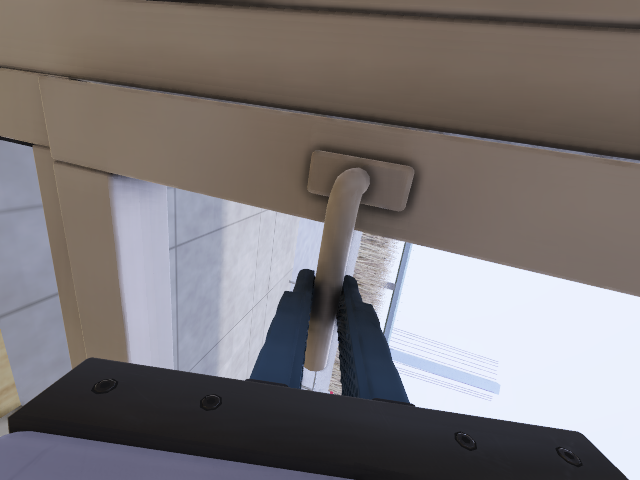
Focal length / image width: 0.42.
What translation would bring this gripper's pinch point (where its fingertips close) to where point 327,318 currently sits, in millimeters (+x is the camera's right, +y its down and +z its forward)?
(1, 15, -28)

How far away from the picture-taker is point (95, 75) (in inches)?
10.93

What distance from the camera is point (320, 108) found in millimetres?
226

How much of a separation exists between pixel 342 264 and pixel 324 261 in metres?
0.01

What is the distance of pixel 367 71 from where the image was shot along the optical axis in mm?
209

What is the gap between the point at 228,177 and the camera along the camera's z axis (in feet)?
0.75

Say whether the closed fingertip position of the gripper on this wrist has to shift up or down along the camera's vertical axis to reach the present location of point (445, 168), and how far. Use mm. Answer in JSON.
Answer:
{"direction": "up", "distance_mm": 80}

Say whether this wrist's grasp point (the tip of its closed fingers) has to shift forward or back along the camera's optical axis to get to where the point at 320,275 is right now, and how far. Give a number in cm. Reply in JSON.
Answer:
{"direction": "back", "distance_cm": 3.6}

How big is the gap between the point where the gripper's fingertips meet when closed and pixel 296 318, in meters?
0.08

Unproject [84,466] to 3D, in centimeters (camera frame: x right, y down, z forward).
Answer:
(-3.9, 3.7, 4.7)

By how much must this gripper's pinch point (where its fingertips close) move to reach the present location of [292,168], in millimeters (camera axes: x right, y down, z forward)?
(-24, -88, 5)

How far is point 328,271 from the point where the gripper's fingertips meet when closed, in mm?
42

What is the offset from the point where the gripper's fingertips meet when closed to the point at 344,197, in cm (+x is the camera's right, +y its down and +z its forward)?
(0.9, -5.8, -5.2)

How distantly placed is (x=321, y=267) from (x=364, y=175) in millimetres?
62

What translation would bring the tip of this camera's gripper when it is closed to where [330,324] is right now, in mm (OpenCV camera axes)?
(3, 20, -24)

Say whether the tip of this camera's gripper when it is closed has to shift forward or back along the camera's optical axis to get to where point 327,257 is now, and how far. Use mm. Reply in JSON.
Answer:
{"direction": "back", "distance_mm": 41}

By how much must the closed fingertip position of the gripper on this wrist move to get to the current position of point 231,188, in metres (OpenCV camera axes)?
(-0.076, -0.077, 0.025)

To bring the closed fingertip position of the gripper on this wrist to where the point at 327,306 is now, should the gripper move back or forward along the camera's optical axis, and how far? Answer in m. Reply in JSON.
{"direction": "back", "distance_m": 0.031}

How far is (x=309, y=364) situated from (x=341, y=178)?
0.410 feet

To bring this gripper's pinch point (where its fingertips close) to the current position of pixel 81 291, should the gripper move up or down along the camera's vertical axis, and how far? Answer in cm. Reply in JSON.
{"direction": "down", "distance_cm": 2.5}
